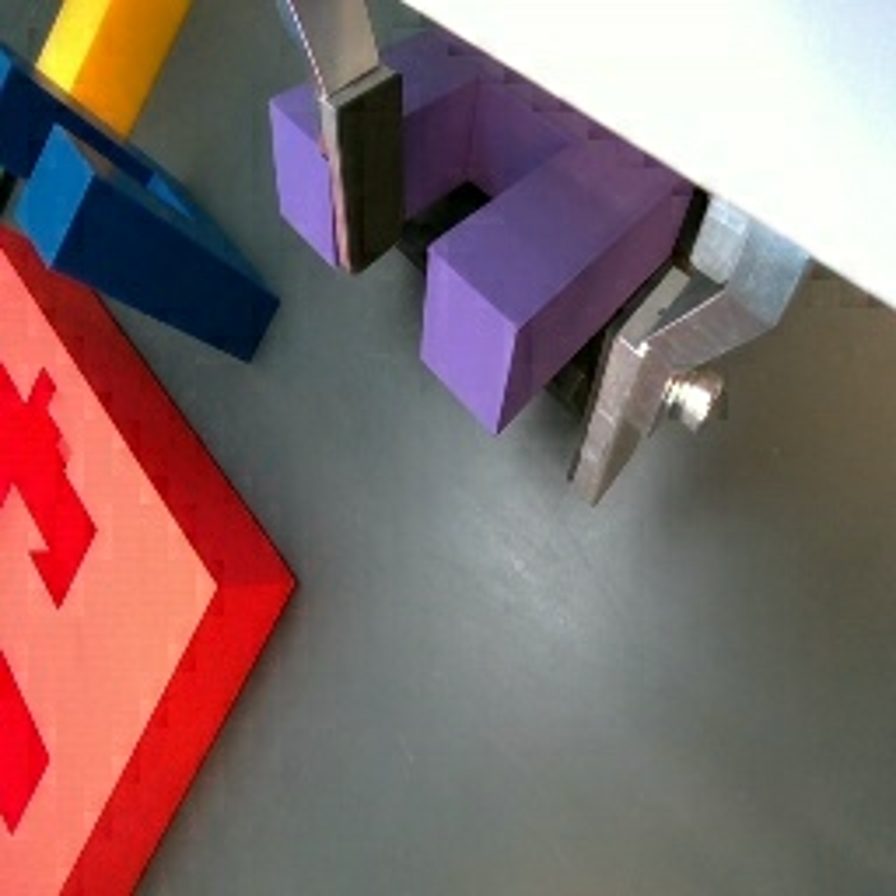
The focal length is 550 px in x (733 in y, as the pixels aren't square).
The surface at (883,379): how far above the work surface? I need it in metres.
It's 0.000m up.
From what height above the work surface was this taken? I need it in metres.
The camera is at 0.216m.
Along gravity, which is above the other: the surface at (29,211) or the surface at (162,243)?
The surface at (29,211) is higher.
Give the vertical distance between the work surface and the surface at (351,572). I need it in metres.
It's 0.000m up.
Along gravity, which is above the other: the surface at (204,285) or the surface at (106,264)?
It's the surface at (106,264).
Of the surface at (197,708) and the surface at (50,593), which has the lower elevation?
The surface at (197,708) is lower.
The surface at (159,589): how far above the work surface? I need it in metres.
Its height is 0.053m.
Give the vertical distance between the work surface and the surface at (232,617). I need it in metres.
Its height is 0.035m.
